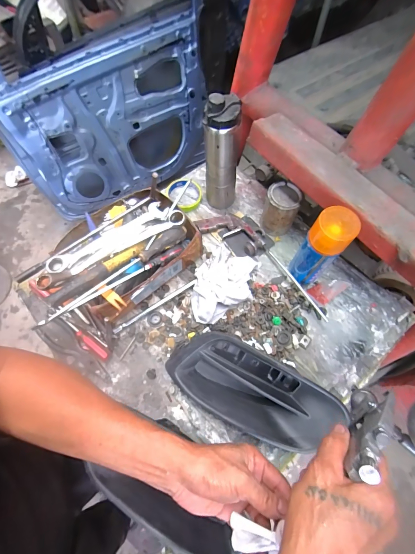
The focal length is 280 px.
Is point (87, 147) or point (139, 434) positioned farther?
point (87, 147)

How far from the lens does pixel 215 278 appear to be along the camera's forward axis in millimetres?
531

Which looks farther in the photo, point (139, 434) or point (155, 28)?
point (155, 28)

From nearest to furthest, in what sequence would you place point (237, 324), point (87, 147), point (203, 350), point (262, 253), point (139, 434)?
point (139, 434)
point (203, 350)
point (237, 324)
point (262, 253)
point (87, 147)

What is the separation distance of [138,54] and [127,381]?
129.3 centimetres

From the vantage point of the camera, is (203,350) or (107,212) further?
(107,212)

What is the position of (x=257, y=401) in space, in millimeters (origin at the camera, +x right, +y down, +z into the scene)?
(90, 224, 494)

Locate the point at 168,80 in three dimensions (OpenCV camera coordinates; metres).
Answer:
(-0.179, -0.898, 1.262)

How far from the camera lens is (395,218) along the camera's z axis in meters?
0.44

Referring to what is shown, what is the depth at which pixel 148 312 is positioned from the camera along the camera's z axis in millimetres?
574

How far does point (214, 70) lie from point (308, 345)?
146.4 cm

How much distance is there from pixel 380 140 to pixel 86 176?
4.315 feet

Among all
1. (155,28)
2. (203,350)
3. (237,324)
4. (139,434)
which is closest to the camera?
(139,434)

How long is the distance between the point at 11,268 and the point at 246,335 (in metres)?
1.42

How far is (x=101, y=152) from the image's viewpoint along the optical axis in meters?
1.33

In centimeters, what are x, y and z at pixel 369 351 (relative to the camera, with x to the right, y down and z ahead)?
(31.3, 14.4, 53.0)

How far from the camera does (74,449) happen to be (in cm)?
30.6

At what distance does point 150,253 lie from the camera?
521 millimetres

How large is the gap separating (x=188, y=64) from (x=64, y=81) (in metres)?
0.54

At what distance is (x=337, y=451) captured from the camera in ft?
0.88

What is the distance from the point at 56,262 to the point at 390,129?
59.8cm

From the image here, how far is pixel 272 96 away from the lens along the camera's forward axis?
0.58m

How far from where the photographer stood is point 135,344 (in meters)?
0.55
